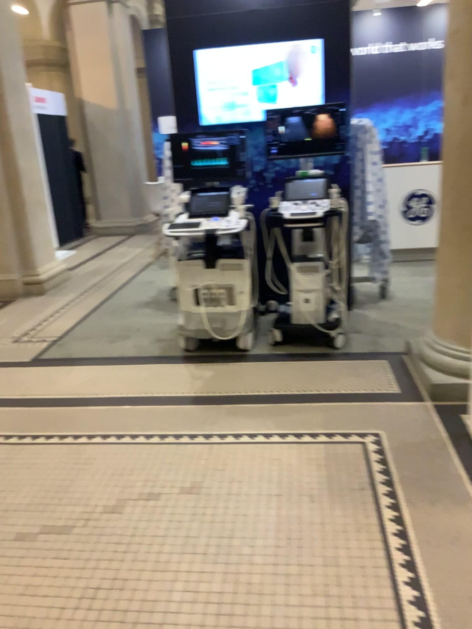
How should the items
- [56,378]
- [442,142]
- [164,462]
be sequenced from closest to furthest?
[164,462], [442,142], [56,378]

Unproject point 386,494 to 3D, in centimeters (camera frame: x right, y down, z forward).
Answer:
(64, 79, 223)

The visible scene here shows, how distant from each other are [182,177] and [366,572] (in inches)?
112

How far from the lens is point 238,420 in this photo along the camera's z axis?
9.55ft

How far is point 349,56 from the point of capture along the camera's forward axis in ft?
13.0

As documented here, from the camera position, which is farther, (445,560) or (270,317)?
(270,317)

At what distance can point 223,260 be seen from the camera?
3883mm

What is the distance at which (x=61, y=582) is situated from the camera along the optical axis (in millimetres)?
1885

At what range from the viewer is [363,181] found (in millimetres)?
4219

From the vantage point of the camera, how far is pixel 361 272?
15.5 feet

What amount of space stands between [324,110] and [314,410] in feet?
7.77

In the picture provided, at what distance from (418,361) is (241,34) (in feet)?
9.10

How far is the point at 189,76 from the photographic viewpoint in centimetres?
412

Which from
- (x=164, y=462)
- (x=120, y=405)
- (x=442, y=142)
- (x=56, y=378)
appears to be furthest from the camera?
(x=56, y=378)

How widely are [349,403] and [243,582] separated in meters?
1.40

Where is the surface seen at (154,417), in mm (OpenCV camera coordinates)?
(-456, 628, 3004)

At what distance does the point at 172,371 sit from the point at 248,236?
3.98ft

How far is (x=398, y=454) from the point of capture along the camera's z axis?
2490mm

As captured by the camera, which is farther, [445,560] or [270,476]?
[270,476]

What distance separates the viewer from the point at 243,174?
12.4ft

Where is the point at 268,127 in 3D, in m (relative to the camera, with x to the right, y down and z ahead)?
(0.25, -1.37, 4.02)

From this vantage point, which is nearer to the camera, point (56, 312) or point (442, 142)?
point (442, 142)

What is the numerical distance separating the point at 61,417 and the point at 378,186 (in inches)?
120
